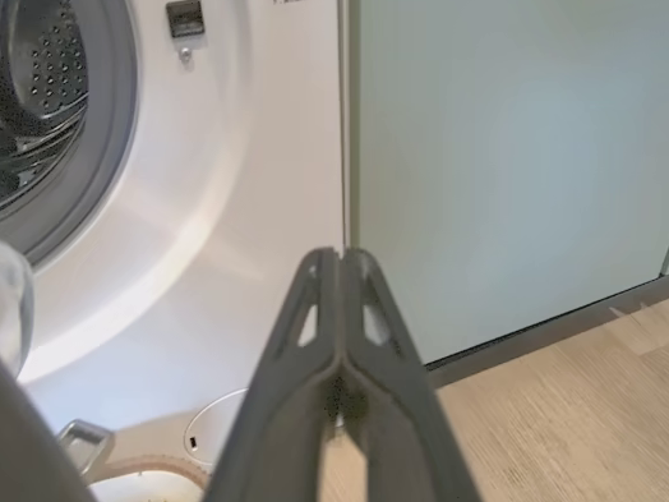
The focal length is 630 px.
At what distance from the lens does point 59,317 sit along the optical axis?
0.473 metres

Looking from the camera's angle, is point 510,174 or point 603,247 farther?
point 603,247

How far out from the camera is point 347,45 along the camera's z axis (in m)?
0.408

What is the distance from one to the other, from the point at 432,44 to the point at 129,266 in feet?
0.897

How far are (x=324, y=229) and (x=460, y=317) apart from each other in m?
0.225

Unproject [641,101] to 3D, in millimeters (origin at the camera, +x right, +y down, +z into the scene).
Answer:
(284, -137, 563)

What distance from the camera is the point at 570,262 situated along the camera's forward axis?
67.9 centimetres

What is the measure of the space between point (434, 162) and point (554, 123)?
120 millimetres

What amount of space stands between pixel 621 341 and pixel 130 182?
655 mm

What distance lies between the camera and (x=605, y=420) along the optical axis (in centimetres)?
72.3

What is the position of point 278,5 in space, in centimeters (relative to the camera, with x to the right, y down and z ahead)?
(-3.4, -14.9, 36.9)

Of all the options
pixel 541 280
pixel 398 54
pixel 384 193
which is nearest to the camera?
pixel 398 54

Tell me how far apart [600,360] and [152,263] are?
57.7 cm

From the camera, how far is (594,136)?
565 millimetres

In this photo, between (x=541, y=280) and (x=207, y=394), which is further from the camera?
(x=541, y=280)

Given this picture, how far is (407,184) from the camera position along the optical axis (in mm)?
508

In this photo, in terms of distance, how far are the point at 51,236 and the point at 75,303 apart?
0.064m

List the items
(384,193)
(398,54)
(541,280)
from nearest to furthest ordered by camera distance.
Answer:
(398,54) < (384,193) < (541,280)

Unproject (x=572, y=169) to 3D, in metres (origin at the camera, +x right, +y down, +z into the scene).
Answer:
(0.224, -0.076, 0.583)

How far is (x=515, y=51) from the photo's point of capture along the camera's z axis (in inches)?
18.41

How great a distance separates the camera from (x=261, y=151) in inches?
16.96

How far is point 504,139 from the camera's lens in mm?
522
